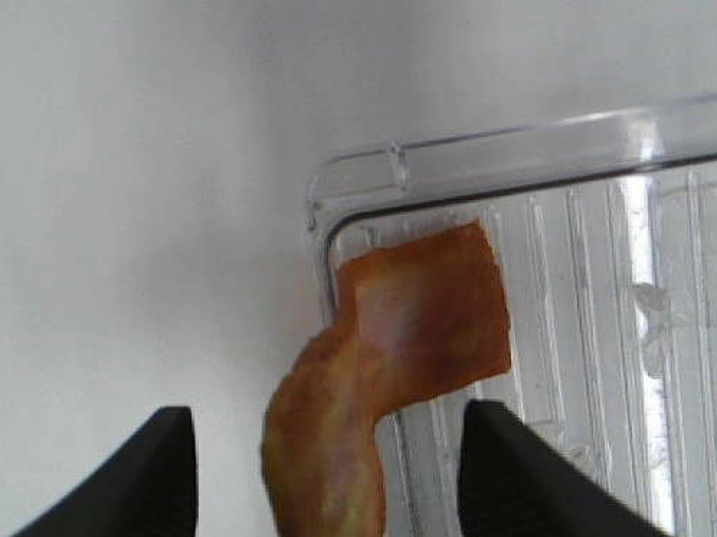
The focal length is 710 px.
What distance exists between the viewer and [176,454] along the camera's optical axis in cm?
10.3

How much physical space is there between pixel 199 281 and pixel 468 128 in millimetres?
83

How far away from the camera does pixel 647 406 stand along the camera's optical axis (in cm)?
21.0

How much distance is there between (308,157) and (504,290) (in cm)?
6.5

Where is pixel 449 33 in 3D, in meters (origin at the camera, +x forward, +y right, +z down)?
(0.187, 0.024, -0.061)

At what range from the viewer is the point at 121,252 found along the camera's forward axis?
18.5 cm

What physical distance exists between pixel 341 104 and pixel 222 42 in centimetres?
3.4

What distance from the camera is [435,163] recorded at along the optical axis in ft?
0.629

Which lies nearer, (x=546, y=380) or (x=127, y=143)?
(x=127, y=143)

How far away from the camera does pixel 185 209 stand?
186 mm

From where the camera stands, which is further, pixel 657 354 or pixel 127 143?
pixel 657 354

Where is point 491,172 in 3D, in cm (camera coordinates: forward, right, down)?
(19.4, 3.6, -2.6)

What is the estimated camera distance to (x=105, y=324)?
0.188m

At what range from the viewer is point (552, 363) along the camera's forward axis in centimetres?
20.4

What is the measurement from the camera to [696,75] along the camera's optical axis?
0.645 ft

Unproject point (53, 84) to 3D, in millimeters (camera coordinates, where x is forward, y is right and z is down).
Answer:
(177, -77, -46)

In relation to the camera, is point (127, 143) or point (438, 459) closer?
point (127, 143)

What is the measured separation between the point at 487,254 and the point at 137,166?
3.76 inches

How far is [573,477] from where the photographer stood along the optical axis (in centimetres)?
9.4

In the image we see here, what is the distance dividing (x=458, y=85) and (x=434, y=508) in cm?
11.9

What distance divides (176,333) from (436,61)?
10.0 centimetres
